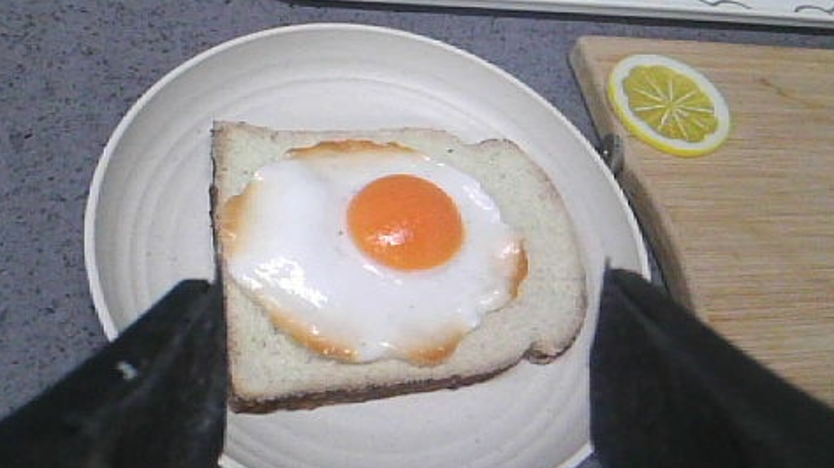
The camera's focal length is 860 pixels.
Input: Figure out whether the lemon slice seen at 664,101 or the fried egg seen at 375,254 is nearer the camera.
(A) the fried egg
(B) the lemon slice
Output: (A) the fried egg
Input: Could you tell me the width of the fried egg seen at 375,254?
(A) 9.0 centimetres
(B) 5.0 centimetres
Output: (A) 9.0 centimetres
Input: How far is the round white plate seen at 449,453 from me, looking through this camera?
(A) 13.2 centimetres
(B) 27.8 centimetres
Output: (B) 27.8 centimetres
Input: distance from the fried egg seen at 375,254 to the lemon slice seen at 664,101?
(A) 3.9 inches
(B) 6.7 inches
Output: (B) 6.7 inches
